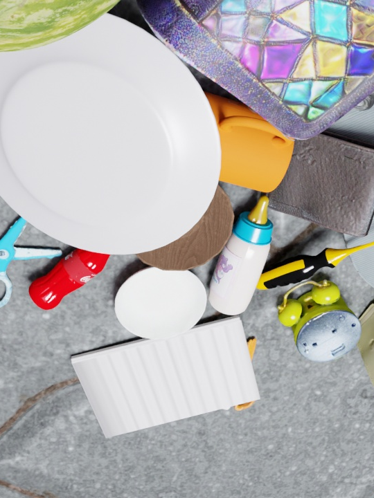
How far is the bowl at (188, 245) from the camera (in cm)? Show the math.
Edges: (143, 262), (225, 192)
Physical size parallel to the image plane ≈ 11.5 cm
Size in pixels = sqrt((225 - 143)^2 + (262 - 192)^2) = 108 px
Focal length ≈ 640 px
Depth = focal length * physical size / size in pixels = 640 * 11.5 / 108 = 68.1 cm
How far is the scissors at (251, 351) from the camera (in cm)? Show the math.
Edges: (255, 337), (241, 410)
Physical size parallel to the image plane ≈ 9.9 cm
Size in pixels = sqrt((255 - 241)^2 + (410 - 337)^2) = 74 px
Depth = focal length * physical size / size in pixels = 640 * 9.9 / 74 = 85.6 cm
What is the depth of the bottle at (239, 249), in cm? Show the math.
Edges: (268, 197), (221, 313)
Physical size parallel to the image plane ≈ 14.0 cm
Size in pixels = sqrt((268 - 221)^2 + (313 - 197)^2) = 125 px
Depth = focal length * physical size / size in pixels = 640 * 14.0 / 125 = 71.7 cm
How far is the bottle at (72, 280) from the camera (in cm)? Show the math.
Edges: (38, 307), (106, 254)
Physical size parallel to the image plane ≈ 9.2 cm
Size in pixels = sqrt((106 - 38)^2 + (307 - 254)^2) = 86 px
Depth = focal length * physical size / size in pixels = 640 * 9.2 / 86 = 68.5 cm
